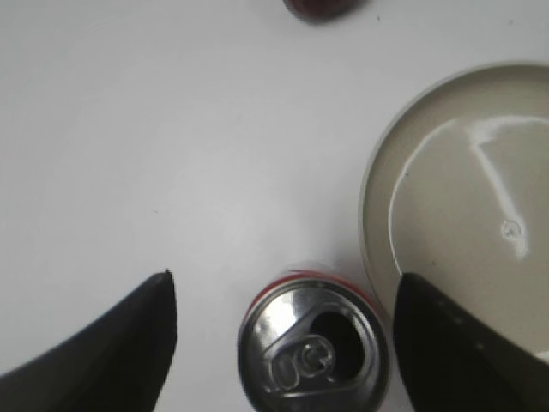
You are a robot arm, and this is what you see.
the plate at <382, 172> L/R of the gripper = right
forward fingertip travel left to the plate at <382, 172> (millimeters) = 138
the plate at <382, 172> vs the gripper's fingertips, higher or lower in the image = higher
